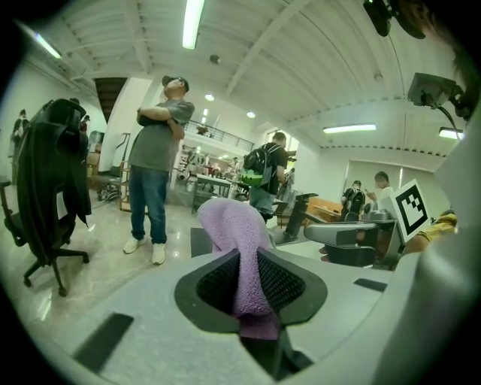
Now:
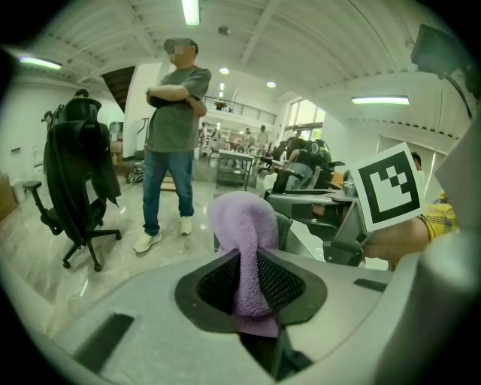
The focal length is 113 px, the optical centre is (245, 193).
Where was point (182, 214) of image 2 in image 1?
[154, 241]
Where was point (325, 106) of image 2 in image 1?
[298, 136]
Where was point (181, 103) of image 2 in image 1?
[163, 124]
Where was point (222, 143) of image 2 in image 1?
[200, 168]
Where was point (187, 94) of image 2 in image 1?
[169, 116]
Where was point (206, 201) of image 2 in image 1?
[180, 227]
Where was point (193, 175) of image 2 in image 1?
[168, 198]
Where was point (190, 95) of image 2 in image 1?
[171, 118]
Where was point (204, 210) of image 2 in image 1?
[178, 235]
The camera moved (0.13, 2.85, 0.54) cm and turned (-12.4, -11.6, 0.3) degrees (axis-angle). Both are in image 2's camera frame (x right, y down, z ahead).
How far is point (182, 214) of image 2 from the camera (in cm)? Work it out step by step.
Match in image 1: (154, 241)
Lens distortion: too large to triangulate
Depth by eye ≈ 115.6 cm
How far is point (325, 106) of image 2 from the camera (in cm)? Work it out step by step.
Match in image 1: (298, 136)
Lens distortion: too large to triangulate
Depth by eye ≈ 239.4 cm
